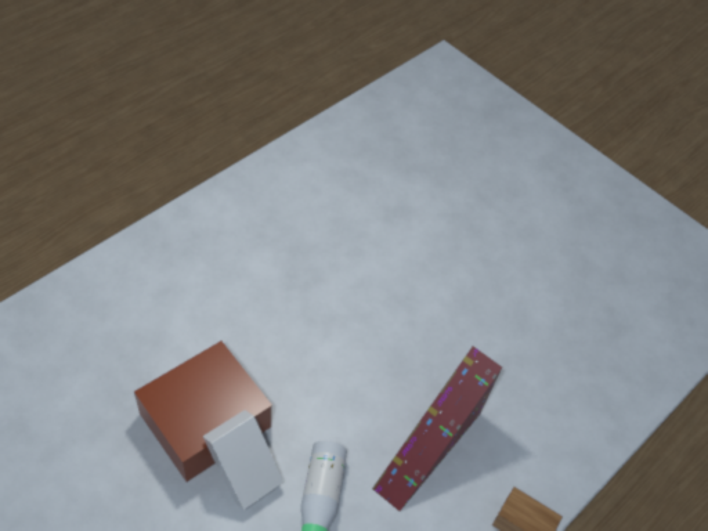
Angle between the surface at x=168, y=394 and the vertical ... 90°
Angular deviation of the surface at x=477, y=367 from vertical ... 54°
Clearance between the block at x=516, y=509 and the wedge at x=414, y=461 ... 0.09 m
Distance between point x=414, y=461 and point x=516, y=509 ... 0.13 m
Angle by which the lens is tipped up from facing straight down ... 36°
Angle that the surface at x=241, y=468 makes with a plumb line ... 41°
